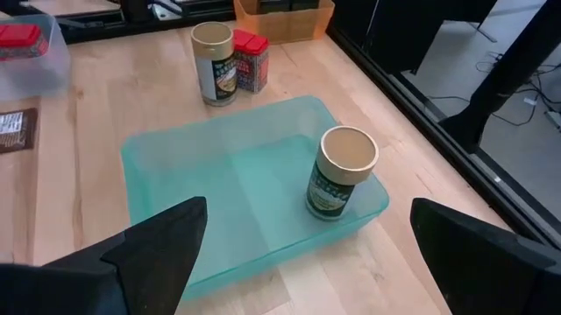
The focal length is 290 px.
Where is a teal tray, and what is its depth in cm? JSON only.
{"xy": [234, 158], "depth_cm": 39.7}
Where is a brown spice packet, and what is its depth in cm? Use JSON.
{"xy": [18, 122], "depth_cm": 40.0}
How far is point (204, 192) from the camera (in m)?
0.363
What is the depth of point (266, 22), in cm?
53.1
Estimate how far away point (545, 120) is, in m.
1.791
